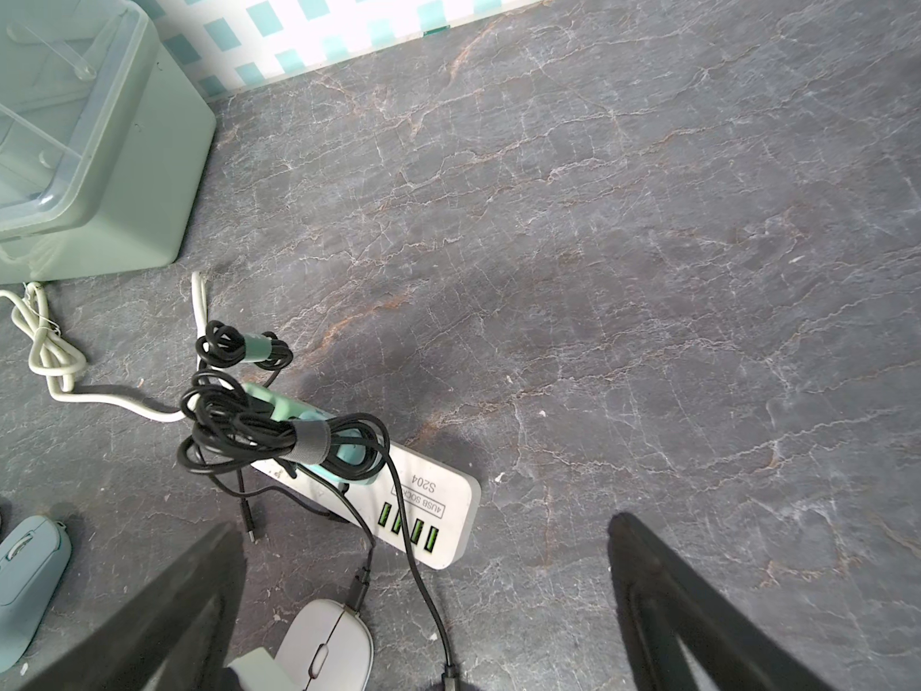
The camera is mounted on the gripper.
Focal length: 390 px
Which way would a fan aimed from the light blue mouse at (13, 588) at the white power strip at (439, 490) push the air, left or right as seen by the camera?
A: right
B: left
A
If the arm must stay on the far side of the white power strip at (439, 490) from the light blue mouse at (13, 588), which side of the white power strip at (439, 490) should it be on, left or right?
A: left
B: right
B
